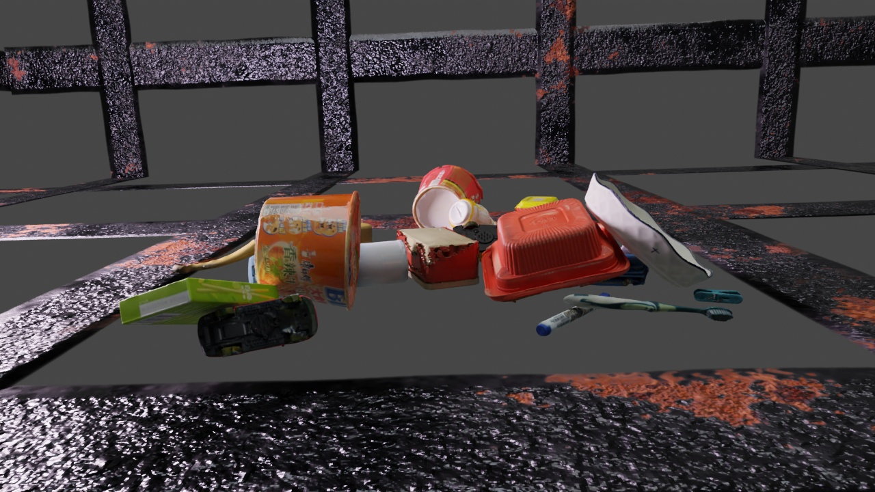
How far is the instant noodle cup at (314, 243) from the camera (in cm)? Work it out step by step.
Edge pixels: (319, 194), (319, 302)
Physical span across the view ≈ 13.4 cm
Apparent span = 302 - 194 = 108 px
Focal length ≈ 630 px
Distance from the camera = focal length · physical span / apparent span = 630 · 13.4 / 108 = 78.2 cm
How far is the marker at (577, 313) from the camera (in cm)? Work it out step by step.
Edge pixels: (537, 332), (608, 293)
Physical span across the view ≈ 9.4 cm
Apparent span = √((608 - 537)² + (332 - 293)²) = 81 px
Distance from the camera = focal length · physical span / apparent span = 630 · 9.4 / 81 = 73.1 cm
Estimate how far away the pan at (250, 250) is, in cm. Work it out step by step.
Edge pixels: (173, 266), (371, 232)
Physical span across the view ≈ 35.6 cm
Apparent span = √((371 - 173)² + (266 - 232)²) = 201 px
Distance from the camera = focal length · physical span / apparent span = 630 · 35.6 / 201 = 111.6 cm
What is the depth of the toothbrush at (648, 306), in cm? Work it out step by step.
Edge pixels: (564, 298), (732, 315)
Physical span across the view ≈ 19.2 cm
Apparent span = √((732 - 564)² + (315 - 298)²) = 169 px
Distance from the camera = focal length · physical span / apparent span = 630 · 19.2 / 169 = 71.6 cm
